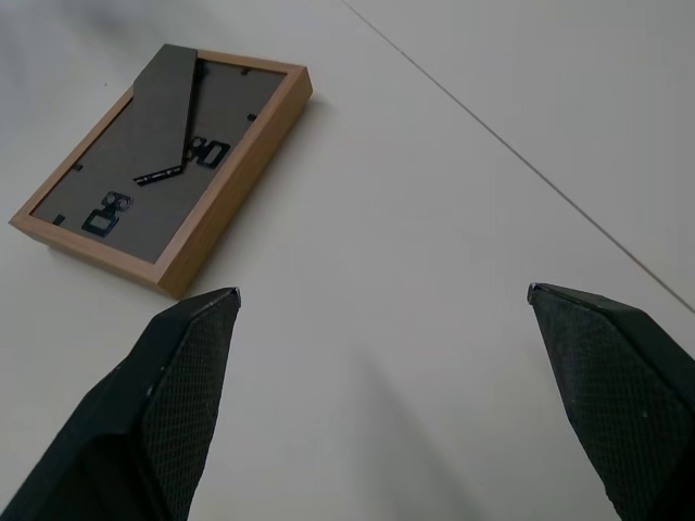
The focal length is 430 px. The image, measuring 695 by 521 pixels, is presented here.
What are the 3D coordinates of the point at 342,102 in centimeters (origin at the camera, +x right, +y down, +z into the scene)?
(0.0, -10.1, 27.5)

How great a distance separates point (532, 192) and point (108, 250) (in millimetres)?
219

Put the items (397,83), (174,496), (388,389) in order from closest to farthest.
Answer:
(174,496)
(388,389)
(397,83)

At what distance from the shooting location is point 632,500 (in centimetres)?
6.6

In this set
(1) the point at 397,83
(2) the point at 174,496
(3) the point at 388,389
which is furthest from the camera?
(1) the point at 397,83

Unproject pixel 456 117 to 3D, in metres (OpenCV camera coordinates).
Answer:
(0.068, -0.084, 0.253)

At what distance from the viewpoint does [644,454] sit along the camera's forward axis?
6.4cm

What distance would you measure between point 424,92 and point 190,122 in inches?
5.70

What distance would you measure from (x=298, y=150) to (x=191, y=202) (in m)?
0.072

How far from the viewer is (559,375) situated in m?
0.090

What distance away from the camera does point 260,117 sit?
24.4 cm

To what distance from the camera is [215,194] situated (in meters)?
0.223

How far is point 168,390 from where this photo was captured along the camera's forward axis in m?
0.063

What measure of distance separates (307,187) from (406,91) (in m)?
0.093

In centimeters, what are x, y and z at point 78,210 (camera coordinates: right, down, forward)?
(-14.7, -2.8, 23.7)

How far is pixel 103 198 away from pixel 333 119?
142 millimetres

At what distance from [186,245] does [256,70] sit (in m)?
0.128

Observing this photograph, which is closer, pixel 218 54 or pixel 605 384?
pixel 605 384

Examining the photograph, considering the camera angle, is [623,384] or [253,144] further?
[253,144]

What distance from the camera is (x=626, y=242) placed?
0.192 meters

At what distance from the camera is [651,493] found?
0.062m

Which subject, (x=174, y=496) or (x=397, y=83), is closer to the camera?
(x=174, y=496)

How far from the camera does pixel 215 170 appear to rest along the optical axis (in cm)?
23.2
